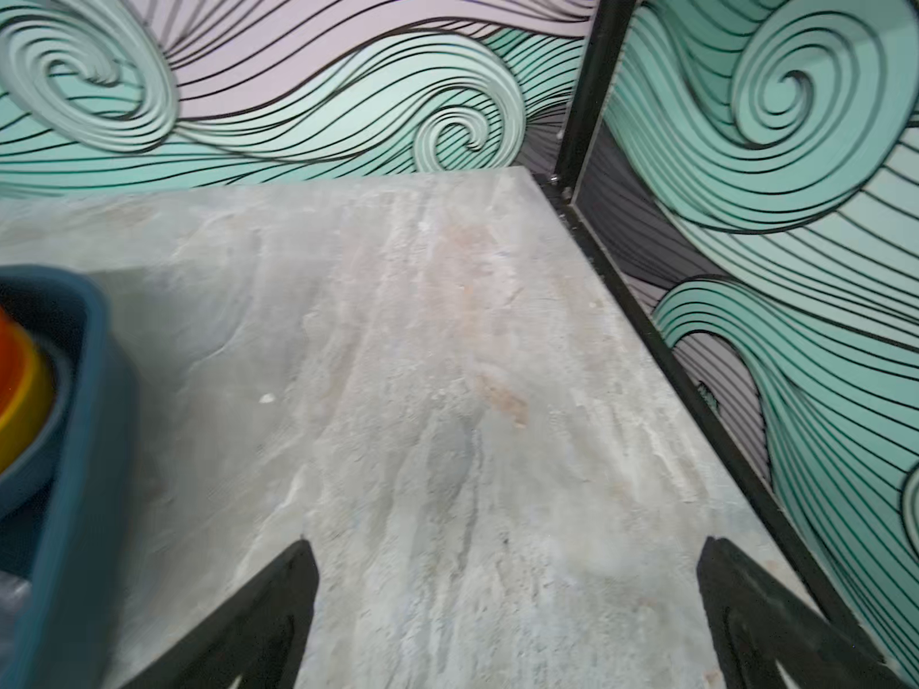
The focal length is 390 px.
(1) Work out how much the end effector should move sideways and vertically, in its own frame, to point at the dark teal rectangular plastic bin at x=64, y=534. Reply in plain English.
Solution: Move 0.17 m to the left and 0.05 m down.
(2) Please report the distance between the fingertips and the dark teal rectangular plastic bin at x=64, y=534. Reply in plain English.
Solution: 0.19 m, roughly.
